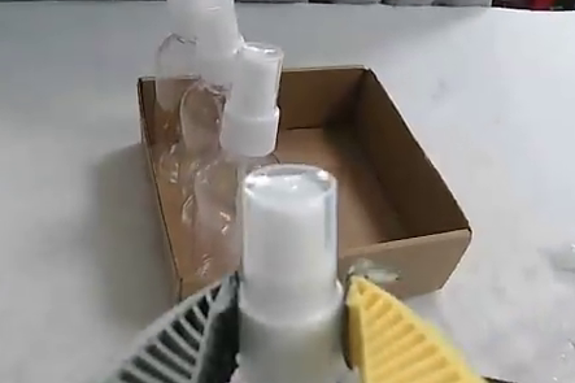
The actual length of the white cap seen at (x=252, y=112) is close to 2 inches.
